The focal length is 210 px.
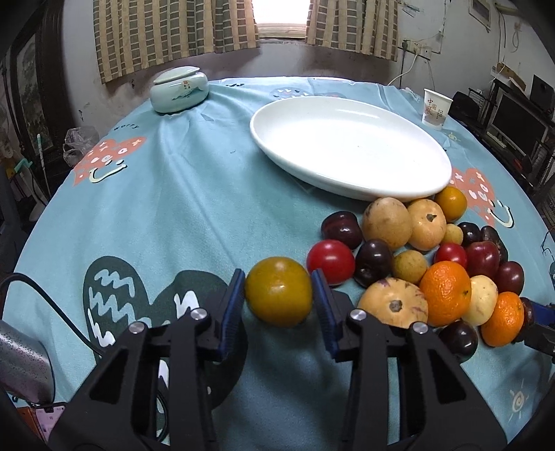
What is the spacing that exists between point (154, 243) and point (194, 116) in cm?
27.8

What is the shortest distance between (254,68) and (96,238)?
1.044 metres

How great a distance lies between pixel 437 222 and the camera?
142 millimetres

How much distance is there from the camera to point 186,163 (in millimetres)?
230

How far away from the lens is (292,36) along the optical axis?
738 millimetres

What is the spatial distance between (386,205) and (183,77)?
441 millimetres

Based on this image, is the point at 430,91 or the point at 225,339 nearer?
the point at 225,339

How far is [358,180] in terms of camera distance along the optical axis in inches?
7.93

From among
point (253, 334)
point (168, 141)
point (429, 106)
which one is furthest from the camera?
point (429, 106)

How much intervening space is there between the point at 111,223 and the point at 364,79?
1.227 metres

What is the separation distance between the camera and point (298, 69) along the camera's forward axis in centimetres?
87.5

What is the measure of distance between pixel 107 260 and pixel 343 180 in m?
0.206

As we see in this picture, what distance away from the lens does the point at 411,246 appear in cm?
15.5

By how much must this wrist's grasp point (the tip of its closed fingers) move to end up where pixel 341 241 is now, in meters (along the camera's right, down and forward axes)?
(0.042, -0.020, 0.004)

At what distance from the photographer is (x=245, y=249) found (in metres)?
0.155

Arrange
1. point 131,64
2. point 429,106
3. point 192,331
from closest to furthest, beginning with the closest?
point 192,331, point 429,106, point 131,64

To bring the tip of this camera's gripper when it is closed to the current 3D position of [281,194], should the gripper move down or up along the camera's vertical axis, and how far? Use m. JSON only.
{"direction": "up", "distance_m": 0.058}

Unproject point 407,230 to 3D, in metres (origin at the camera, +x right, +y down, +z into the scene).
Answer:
(0.094, 0.008, 0.135)

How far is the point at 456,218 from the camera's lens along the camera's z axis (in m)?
0.161

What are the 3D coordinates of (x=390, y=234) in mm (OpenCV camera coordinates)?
(79, 10, 134)

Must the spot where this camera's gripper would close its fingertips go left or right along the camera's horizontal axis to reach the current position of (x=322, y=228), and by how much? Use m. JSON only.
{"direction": "right", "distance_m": 0.034}

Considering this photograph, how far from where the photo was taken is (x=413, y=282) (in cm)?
12.0

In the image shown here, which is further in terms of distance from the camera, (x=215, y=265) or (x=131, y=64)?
(x=131, y=64)

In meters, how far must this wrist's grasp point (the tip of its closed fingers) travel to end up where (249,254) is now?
0.031

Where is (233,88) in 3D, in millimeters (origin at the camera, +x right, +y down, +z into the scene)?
(-100, -303, 418)

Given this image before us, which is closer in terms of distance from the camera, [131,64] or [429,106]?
[429,106]

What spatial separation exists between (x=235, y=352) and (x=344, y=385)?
6.7 centimetres
